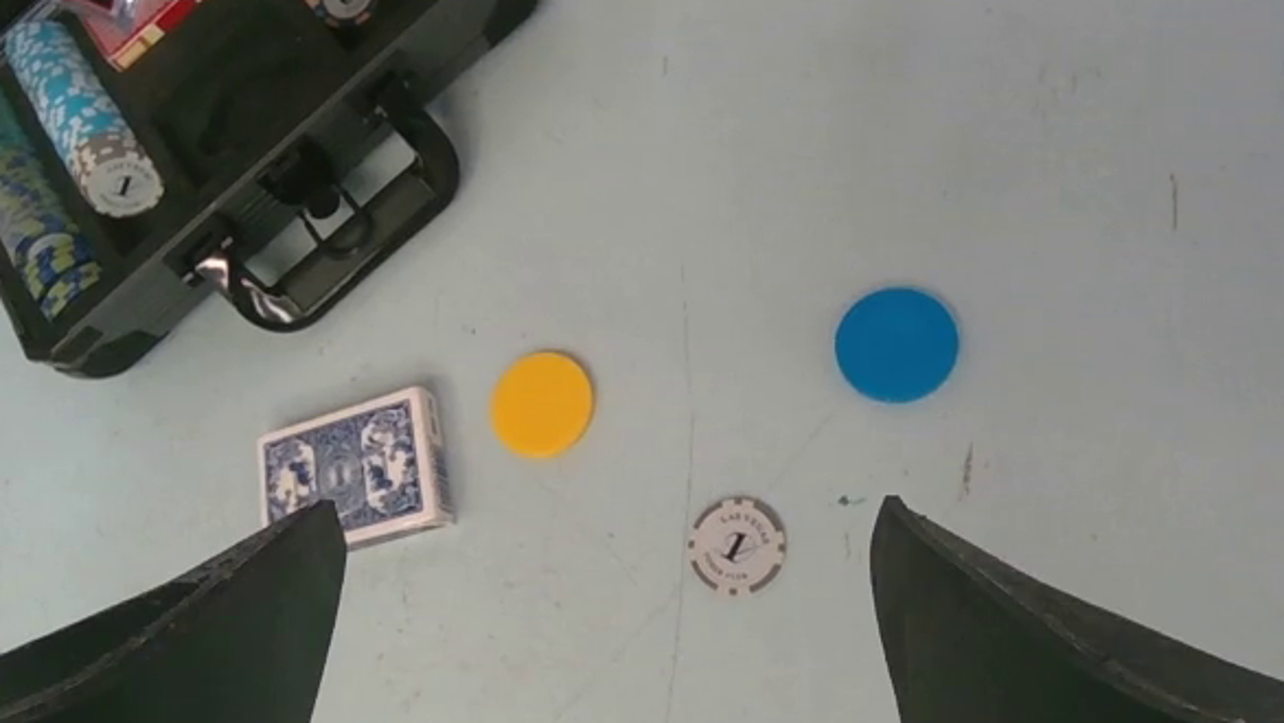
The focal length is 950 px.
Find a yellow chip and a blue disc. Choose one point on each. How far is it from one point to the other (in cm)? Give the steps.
Yellow chip: pixel (537, 410), depth ≈ 43.7 cm
Blue disc: pixel (897, 334), depth ≈ 39.8 cm
Offset across the image ≈ 15.8 cm
Depth offset = 43.7 - 39.8 = 3.9 cm
Straight-line distance = √(offset across the image² + depth offset²) = √(15.8² + 3.9²) = 16.3 cm
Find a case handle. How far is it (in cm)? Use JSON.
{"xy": [285, 303], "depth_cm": 47.6}
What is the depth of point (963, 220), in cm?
40.6
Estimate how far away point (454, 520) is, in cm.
43.6
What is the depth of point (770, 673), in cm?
37.5
